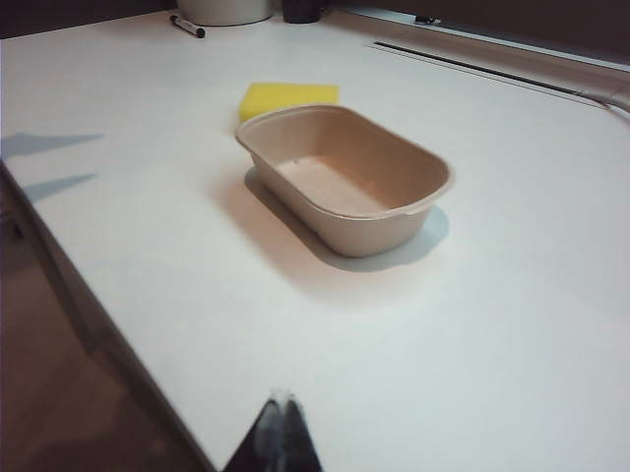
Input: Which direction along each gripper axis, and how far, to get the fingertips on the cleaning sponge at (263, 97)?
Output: 2.4 inches to the left, 1.8 inches down, 16.8 inches forward.
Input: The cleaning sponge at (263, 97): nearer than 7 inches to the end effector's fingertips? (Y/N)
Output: N.
